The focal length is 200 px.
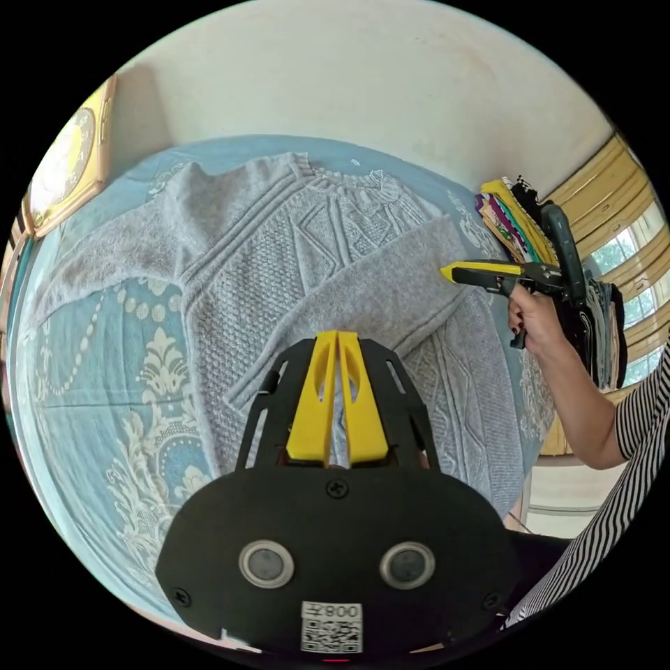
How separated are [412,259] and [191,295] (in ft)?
0.85

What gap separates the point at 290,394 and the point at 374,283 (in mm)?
166

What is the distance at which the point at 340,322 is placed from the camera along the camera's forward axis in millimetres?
185

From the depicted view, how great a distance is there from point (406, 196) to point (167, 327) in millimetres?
399

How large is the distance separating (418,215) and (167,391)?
419mm

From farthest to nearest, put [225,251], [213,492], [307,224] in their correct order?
[307,224], [225,251], [213,492]

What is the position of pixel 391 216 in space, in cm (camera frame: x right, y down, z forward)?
(8.2, -19.0, 25.6)

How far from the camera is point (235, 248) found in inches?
6.69

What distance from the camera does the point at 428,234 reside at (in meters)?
0.27

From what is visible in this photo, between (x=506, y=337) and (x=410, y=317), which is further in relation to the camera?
(x=506, y=337)

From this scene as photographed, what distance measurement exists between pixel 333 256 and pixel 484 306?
26.5 cm

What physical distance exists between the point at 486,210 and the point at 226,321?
72.5cm

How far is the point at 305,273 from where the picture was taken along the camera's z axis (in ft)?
0.61

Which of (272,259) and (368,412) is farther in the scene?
(272,259)

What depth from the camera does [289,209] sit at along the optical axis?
203 mm

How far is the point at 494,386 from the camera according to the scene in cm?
23.5

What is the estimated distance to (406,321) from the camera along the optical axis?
8.23 inches

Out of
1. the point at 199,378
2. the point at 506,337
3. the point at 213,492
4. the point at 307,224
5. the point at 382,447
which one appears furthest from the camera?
the point at 506,337

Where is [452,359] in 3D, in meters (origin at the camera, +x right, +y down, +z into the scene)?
(0.144, 0.023, 0.219)

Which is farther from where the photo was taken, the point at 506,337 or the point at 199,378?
the point at 506,337

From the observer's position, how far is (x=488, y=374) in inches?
9.33

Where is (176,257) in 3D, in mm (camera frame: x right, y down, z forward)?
(-173, -89, 155)

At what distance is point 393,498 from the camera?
44mm
